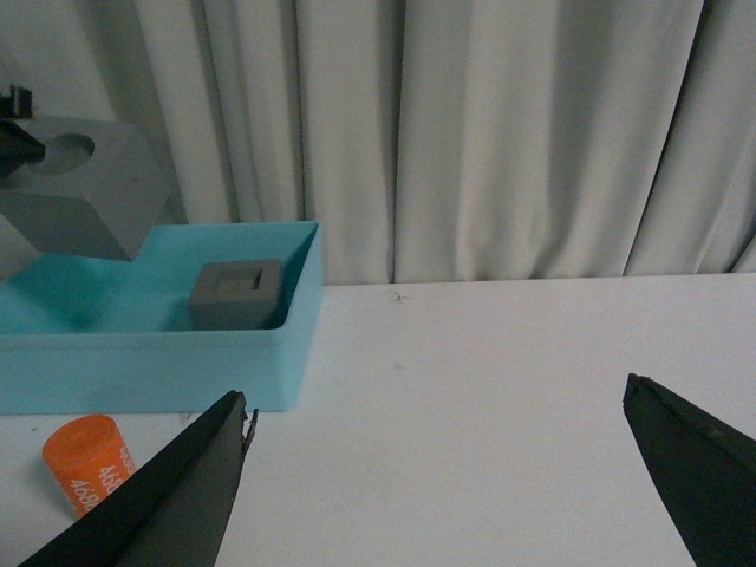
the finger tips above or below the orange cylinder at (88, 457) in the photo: above
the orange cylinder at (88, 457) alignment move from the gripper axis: 21.3 cm to the left and 19.8 cm down
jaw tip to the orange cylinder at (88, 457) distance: 32.7 cm
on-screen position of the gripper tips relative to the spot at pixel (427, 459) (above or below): above
